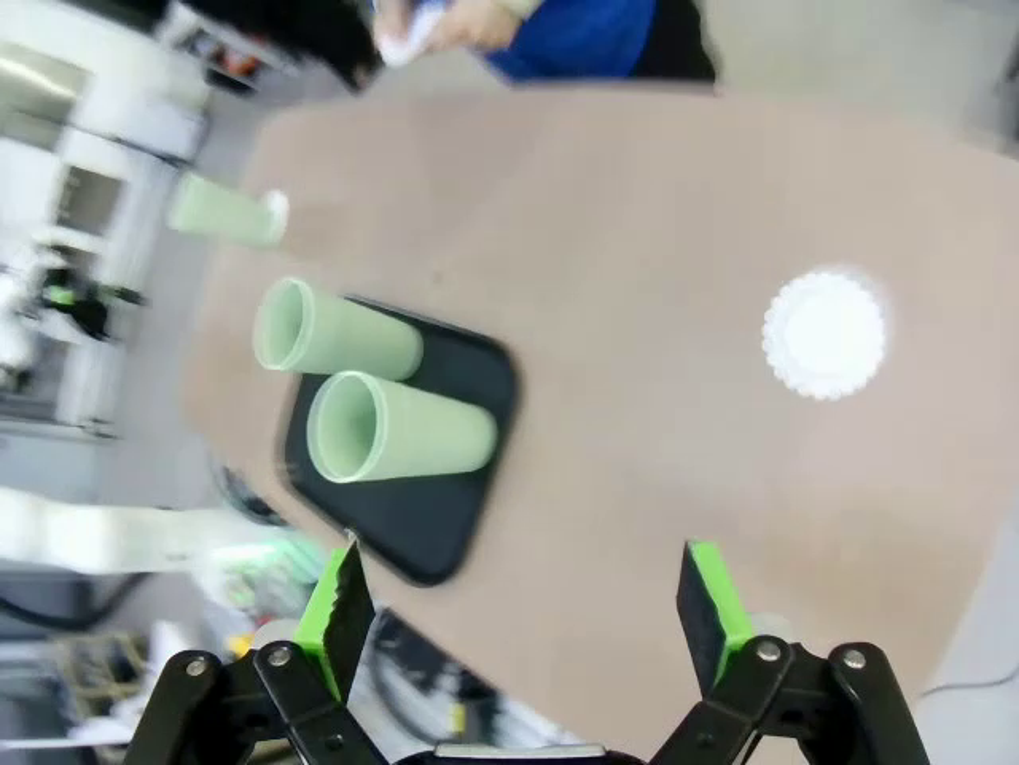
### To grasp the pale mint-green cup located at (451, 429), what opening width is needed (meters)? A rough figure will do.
0.07 m

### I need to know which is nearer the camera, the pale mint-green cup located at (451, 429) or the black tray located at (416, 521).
The pale mint-green cup

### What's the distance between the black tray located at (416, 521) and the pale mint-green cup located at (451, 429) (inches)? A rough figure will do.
6 in

